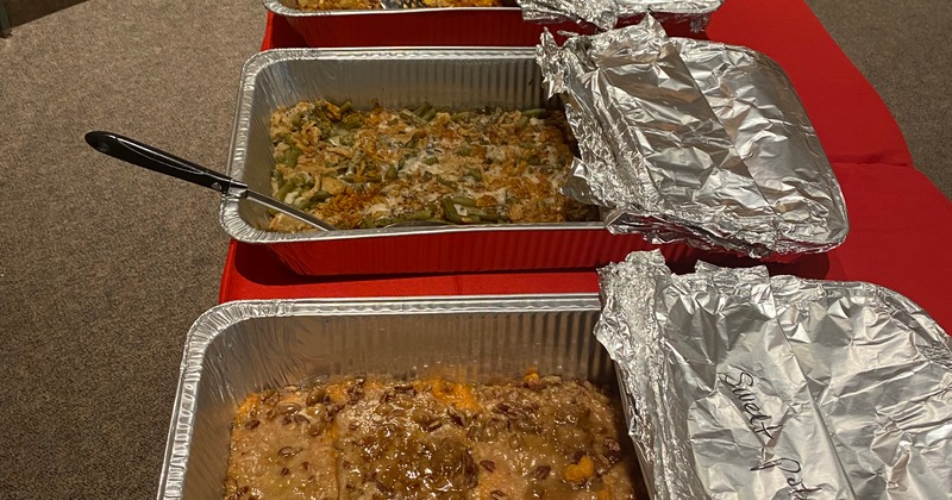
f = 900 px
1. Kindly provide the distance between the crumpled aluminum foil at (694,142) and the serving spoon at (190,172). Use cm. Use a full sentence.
The distance separating the crumpled aluminum foil at (694,142) and the serving spoon at (190,172) is roughly 44.9 cm.
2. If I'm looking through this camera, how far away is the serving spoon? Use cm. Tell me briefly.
The scene depth at the serving spoon is 76.0 cm.
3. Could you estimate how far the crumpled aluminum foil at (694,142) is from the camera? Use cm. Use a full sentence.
The depth of the crumpled aluminum foil at (694,142) is 82.8 cm.
